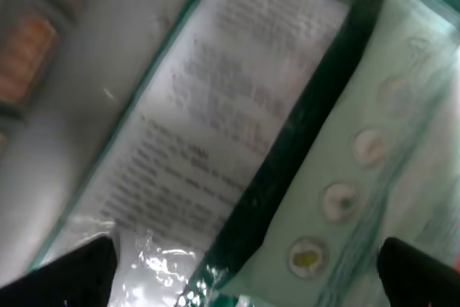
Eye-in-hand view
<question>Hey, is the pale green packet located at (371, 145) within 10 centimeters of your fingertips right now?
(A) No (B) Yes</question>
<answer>B</answer>
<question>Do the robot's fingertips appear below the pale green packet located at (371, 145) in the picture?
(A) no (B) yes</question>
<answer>B</answer>
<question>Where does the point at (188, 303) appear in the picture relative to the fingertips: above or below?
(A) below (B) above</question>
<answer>A</answer>
